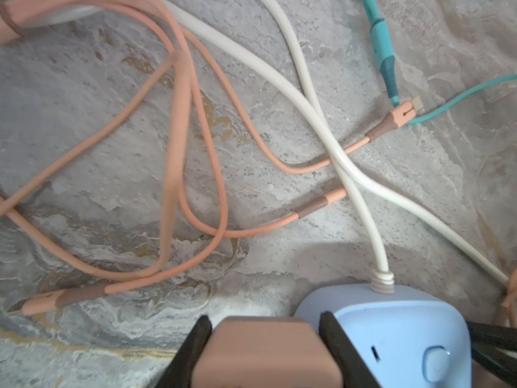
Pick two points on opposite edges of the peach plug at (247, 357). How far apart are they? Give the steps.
Physical size ≈ 3.8 cm
Opposite edges: (199, 357), (332, 357)
Apparent size = 332 - 199 = 133 px
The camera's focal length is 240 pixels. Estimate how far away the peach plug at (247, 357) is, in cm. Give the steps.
Distance = focal length · physical size / apparent size = 240 · 3.8 / 133 = 6.9 cm
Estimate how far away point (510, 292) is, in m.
0.170
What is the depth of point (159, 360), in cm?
12.1
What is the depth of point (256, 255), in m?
0.133
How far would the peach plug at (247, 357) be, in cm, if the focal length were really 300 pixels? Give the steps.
Distance = focal length · physical size / apparent size = 300 · 3.8 / 133 = 8.6 cm
